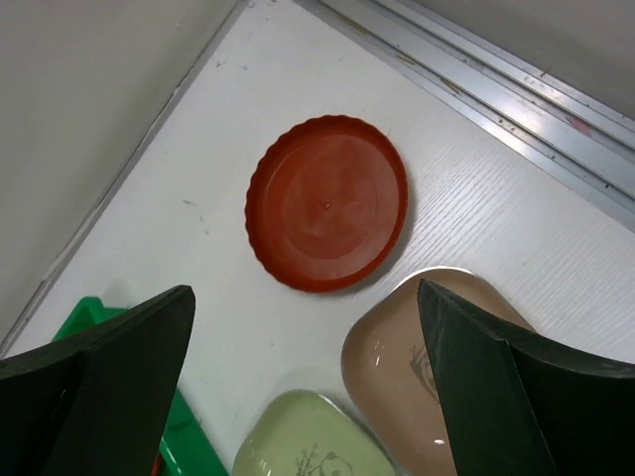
TCP lateral offset to the light green plate seen at (x=303, y=436) = 1.0 cm left
the red plate seen at (x=324, y=210) lateral side = Right
gap fingertips the tan plate seen at (x=387, y=374) = 21.8 cm
